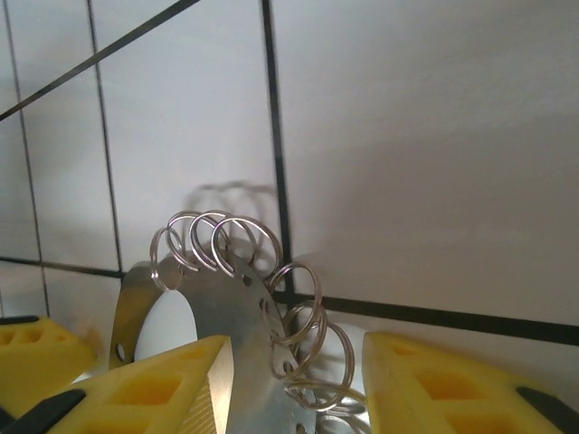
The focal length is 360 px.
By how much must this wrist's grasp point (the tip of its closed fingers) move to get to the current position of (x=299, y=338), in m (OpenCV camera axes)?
(0.001, 0.001, 0.015)

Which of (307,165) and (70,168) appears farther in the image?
(70,168)

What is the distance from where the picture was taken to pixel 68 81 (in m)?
0.179

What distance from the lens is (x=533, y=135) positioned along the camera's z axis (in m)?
0.069

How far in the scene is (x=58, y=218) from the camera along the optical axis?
0.674ft

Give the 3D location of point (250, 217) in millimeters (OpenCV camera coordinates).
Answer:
(-13, -1, 115)

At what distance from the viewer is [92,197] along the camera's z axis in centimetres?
17.7

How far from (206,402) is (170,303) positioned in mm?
82

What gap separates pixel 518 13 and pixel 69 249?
0.222 meters

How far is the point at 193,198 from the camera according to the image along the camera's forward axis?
5.17 inches

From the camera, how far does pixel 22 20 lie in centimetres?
20.4

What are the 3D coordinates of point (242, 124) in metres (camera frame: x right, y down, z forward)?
(-0.015, -0.030, 0.113)

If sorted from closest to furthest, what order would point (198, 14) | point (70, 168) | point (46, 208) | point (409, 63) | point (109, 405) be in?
point (109, 405), point (409, 63), point (198, 14), point (70, 168), point (46, 208)

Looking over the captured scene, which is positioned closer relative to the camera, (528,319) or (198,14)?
(528,319)

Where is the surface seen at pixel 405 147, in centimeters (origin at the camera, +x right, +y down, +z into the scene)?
(2.7, -1.7, 8.4)

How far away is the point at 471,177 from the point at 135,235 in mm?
135

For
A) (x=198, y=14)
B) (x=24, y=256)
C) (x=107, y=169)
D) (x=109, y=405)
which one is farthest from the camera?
(x=24, y=256)

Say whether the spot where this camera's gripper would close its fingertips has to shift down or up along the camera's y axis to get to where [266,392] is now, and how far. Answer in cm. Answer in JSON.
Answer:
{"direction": "down", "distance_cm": 2.1}

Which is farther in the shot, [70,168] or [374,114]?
[70,168]

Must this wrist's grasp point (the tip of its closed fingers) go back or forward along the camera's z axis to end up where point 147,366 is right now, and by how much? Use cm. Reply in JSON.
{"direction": "back", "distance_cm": 2.0}

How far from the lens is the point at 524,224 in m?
0.071

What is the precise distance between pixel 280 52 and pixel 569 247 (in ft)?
0.276

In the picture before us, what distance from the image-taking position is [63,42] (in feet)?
0.583

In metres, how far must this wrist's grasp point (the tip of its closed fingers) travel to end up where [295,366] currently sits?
0.018

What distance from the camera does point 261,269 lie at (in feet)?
0.377

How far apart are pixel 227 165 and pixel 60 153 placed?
0.131 meters

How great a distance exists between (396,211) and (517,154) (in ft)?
0.090
